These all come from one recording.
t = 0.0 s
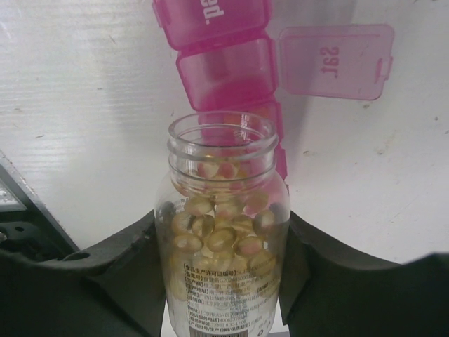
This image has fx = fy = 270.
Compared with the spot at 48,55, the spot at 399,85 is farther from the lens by 0.8 inches.
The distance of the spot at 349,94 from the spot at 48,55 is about 5.2 inches.
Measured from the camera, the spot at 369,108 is 6.0 inches away.
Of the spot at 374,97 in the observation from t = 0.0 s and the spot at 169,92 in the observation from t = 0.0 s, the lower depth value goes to the spot at 374,97 in the observation from t = 0.0 s.
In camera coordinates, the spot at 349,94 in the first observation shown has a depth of 4.1 inches.
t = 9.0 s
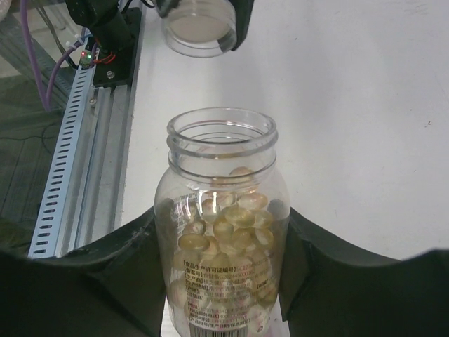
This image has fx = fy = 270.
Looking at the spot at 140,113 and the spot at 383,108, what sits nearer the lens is the spot at 383,108.
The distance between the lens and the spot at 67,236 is 14.2 inches.
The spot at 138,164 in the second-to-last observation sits 6.8 inches from the camera.
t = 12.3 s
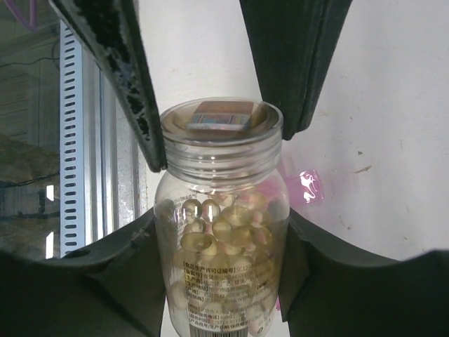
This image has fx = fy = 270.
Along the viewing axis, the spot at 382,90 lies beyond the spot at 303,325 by 6.9 inches.
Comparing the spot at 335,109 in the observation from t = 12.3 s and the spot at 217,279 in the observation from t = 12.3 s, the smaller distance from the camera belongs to the spot at 217,279 in the observation from t = 12.3 s.
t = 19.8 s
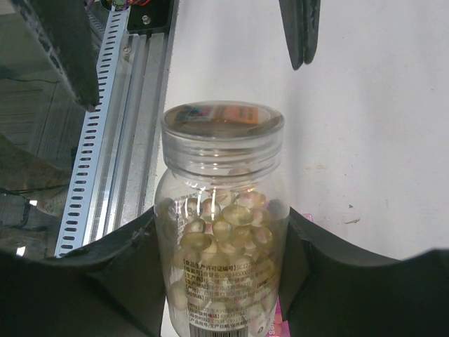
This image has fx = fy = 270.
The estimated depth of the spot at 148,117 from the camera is 15.0 inches.
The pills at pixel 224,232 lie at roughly 3.3 inches from the camera.
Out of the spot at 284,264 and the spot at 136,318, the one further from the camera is the spot at 284,264.
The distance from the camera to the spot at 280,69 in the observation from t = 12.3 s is 3.2 inches.
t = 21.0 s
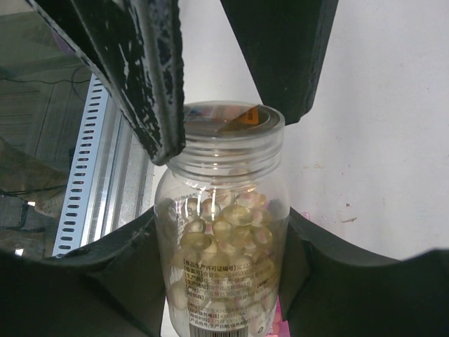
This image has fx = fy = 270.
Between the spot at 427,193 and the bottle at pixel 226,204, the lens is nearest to the bottle at pixel 226,204.
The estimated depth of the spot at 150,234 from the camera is 3.9 inches.
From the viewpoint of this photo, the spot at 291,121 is 3.9 inches away.
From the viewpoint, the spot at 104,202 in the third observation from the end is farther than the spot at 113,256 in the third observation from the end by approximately 10.3 inches.
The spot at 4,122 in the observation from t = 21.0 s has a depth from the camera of 59.1 inches.
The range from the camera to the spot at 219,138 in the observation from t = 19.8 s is 2.8 inches.
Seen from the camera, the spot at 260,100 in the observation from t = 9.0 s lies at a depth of 15.9 inches.
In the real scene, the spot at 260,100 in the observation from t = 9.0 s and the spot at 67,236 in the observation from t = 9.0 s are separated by 12.9 inches, point to point.
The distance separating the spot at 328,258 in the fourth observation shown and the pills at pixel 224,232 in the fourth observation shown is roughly 1.2 inches.
